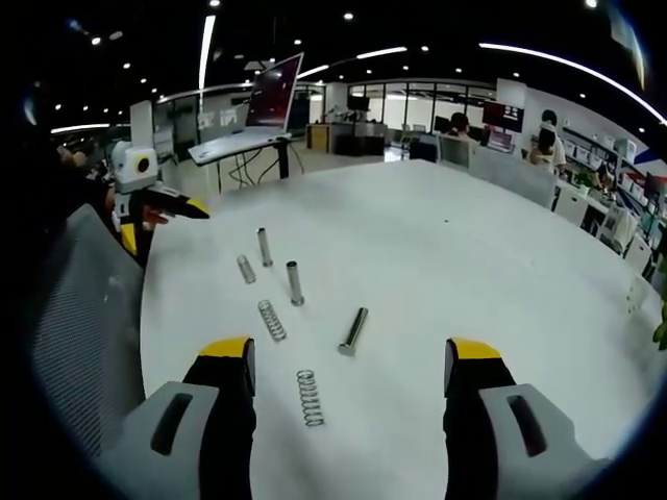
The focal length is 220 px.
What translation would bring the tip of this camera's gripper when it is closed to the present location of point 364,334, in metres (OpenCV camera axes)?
(0.018, 0.033, 0.094)

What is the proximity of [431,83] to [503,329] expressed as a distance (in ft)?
20.446

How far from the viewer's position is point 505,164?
31.52 inches

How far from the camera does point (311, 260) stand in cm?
32.7

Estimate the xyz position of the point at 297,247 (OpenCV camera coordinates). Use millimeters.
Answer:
(-74, 3, 356)

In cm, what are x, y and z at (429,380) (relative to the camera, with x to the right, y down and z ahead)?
(8.2, 12.8, 16.9)

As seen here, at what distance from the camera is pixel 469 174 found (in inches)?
36.34

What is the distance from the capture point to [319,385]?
169 mm

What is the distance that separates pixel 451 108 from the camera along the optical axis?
4283 millimetres

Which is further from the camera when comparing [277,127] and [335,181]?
[335,181]

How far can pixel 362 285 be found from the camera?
28.4 centimetres

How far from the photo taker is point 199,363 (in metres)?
0.068

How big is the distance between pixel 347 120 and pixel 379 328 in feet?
19.362

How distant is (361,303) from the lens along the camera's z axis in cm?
25.8

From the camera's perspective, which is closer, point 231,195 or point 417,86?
point 231,195

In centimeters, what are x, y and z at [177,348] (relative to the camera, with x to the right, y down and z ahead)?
(-18.7, 11.7, 17.8)

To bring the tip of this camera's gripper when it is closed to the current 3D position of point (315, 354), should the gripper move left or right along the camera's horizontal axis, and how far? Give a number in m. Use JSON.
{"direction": "left", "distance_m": 0.031}

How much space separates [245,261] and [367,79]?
666.9 cm

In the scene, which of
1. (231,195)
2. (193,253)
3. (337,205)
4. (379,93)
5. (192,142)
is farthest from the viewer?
(379,93)

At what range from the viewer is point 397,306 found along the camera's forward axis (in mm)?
253

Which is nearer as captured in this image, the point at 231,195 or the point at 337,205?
the point at 337,205

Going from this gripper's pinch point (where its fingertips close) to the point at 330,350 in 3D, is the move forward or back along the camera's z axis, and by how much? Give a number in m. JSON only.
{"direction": "forward", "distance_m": 0.077}

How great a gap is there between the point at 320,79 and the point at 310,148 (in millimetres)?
2151

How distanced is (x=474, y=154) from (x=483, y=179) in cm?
13.4

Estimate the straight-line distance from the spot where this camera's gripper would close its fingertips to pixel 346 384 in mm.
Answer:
79

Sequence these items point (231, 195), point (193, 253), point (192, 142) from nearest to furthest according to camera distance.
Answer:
point (193, 253), point (231, 195), point (192, 142)

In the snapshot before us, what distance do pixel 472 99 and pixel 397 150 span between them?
2.511m
